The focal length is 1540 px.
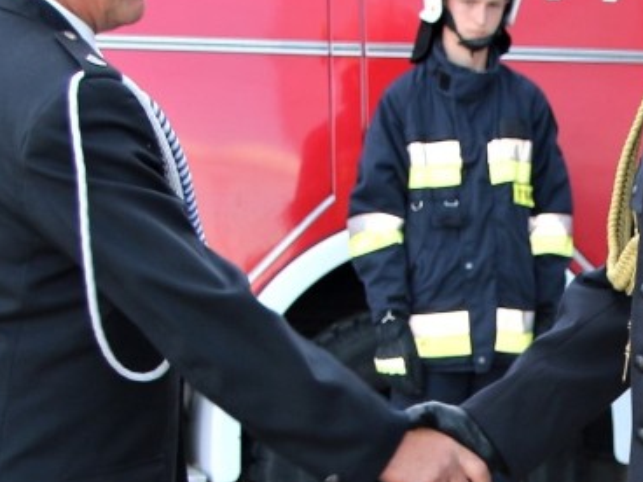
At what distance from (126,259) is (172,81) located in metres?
2.29

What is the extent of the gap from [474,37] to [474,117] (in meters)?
0.23

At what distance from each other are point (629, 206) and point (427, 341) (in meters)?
1.89

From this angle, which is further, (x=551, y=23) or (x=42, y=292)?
(x=551, y=23)

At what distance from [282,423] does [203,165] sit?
2.19 metres

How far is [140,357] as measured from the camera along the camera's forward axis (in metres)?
2.19

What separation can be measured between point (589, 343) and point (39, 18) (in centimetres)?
104

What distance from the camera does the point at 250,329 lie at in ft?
7.19

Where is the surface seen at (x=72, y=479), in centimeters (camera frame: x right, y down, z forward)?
(-34, 32, 211)

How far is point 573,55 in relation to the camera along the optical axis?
4.63 meters

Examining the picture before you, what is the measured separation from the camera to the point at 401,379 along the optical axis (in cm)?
437

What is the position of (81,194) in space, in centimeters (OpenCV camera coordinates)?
(-32, -6, 204)

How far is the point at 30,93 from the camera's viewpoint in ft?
6.80

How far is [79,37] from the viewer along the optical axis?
2.25m

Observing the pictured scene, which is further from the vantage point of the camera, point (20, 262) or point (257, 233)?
point (257, 233)

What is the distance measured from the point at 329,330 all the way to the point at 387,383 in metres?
0.24

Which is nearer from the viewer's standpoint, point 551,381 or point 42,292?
point 42,292

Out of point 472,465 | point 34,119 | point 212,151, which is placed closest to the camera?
point 34,119

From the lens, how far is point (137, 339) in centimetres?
219

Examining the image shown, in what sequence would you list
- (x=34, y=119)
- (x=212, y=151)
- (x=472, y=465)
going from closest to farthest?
(x=34, y=119) → (x=472, y=465) → (x=212, y=151)

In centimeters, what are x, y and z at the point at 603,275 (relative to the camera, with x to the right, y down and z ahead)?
(47, 6, 256)

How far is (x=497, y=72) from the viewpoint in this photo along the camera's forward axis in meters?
4.43

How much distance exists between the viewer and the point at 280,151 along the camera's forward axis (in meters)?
4.40
